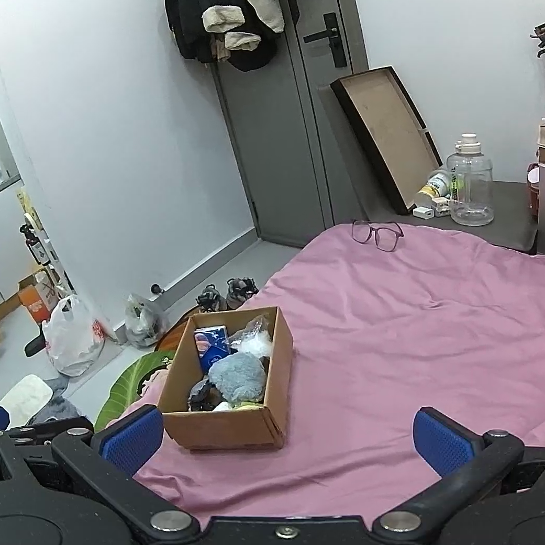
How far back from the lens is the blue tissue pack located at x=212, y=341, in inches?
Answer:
24.1 inches.
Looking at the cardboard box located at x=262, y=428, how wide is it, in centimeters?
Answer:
17.5 centimeters.
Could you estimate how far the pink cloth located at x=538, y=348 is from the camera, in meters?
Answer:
0.499 meters.
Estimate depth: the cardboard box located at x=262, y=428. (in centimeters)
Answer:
47.0 centimeters.
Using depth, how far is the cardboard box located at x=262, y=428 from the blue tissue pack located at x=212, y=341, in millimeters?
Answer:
194 millimeters.
